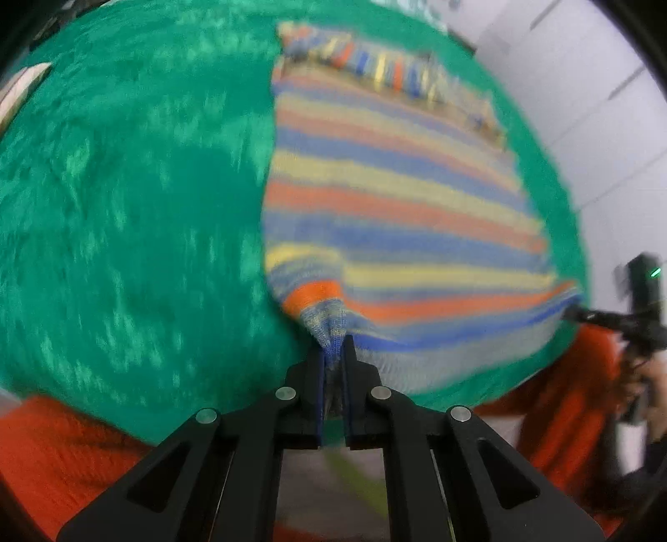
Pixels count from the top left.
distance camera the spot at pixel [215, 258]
13.6cm

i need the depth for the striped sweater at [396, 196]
17.0cm

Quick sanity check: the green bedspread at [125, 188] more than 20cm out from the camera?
no

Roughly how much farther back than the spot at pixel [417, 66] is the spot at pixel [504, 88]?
16.0cm

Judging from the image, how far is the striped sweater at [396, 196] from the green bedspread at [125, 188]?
19.0cm

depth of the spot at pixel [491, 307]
17.9cm

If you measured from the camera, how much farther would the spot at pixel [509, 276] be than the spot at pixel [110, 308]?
9.2cm

